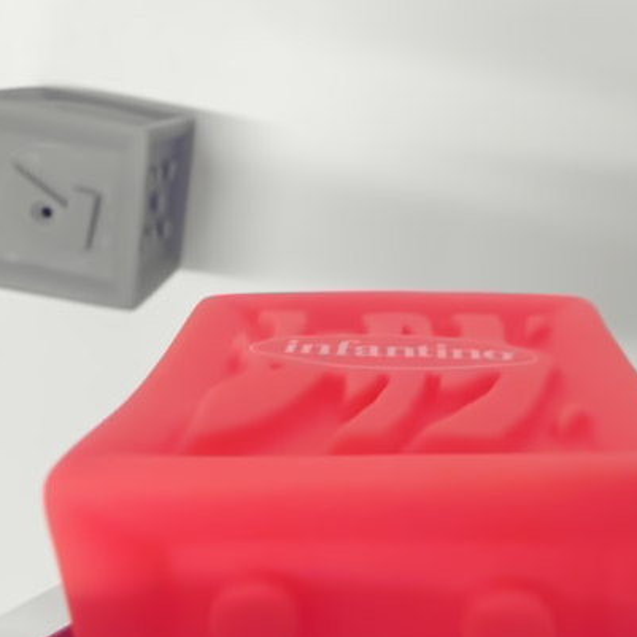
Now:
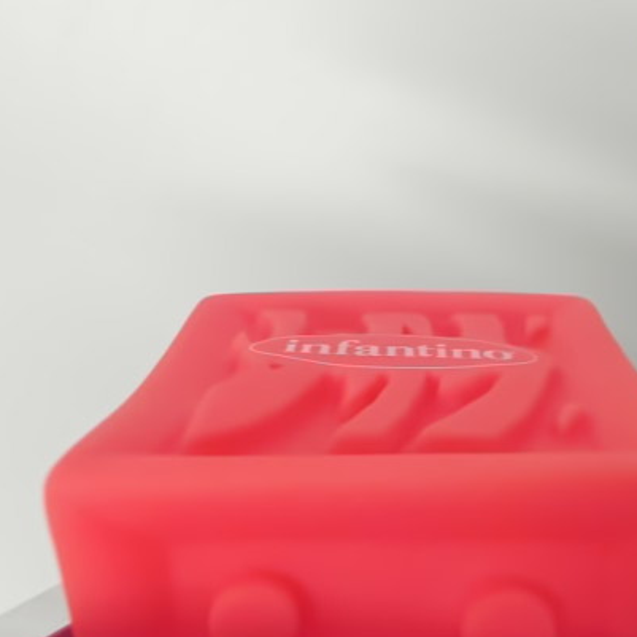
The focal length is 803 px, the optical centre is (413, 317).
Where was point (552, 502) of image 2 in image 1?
moved
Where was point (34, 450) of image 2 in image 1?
hidden
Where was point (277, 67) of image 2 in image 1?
[563, 144]
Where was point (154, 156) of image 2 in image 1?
[458, 244]
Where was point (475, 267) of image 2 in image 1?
out of view
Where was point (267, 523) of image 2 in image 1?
moved
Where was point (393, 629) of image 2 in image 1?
moved
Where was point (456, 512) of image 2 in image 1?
moved
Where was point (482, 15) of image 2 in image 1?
out of view
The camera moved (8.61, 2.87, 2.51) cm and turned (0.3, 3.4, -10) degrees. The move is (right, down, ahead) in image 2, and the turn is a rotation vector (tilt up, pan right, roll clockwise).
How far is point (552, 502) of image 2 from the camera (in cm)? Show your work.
Match in image 1: it moved, so can't triangulate
Depth by eye ≈ 6.9 cm
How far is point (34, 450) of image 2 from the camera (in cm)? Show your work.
Match in image 1: hidden, so can't triangulate
Depth by eye ≈ 28.7 cm
